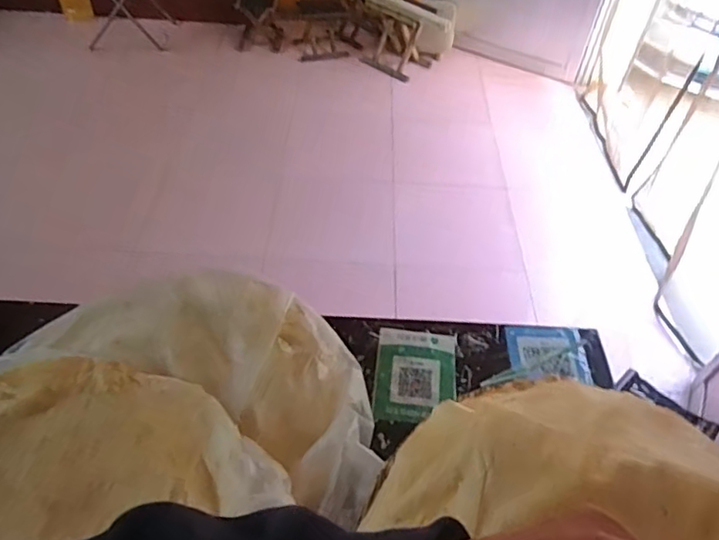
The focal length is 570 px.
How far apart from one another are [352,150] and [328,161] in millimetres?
116

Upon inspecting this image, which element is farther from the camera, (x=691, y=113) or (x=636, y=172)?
(x=636, y=172)

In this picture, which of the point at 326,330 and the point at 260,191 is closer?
the point at 326,330

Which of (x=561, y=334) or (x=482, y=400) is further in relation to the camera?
(x=561, y=334)

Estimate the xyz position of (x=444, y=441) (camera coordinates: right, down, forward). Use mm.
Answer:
(97, 195, 643)

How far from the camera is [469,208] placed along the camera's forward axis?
8.056ft

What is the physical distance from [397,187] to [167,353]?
1.707 metres

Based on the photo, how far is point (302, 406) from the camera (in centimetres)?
80.7

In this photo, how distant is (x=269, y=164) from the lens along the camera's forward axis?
2.527m

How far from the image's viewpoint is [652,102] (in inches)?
89.77

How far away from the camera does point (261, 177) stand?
2.487 meters

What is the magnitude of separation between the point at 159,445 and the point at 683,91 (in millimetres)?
2237

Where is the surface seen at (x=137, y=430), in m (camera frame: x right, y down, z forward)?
(-0.304, 0.221, 0.776)

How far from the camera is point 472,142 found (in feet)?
9.341

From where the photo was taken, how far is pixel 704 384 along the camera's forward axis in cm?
172.7

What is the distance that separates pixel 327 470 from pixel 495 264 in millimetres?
1699

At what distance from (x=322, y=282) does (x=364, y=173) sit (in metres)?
0.562

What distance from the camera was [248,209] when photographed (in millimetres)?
2437

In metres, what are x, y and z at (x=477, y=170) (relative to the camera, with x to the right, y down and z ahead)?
(0.546, -0.457, 2.610)

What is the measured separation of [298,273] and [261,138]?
77.8cm

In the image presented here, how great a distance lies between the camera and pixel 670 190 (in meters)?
2.171

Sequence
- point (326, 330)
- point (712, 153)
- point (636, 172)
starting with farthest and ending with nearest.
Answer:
1. point (636, 172)
2. point (712, 153)
3. point (326, 330)

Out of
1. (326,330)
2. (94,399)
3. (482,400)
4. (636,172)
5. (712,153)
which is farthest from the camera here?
(636,172)
